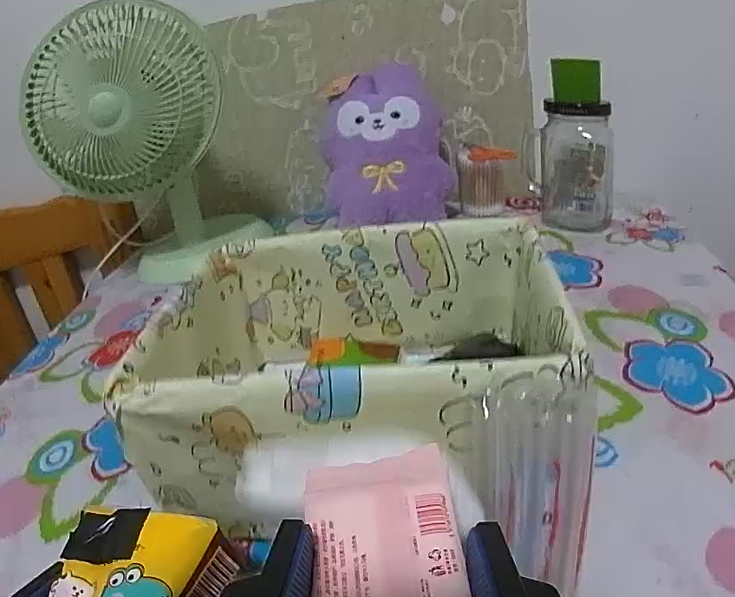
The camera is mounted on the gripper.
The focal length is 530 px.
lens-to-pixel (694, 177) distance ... 25 inches
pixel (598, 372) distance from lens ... 13 inches
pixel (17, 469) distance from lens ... 12 inches
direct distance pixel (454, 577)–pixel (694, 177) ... 28 inches
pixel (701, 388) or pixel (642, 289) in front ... pixel (701, 388)
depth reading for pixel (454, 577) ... 4 inches
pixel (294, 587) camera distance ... 4 inches
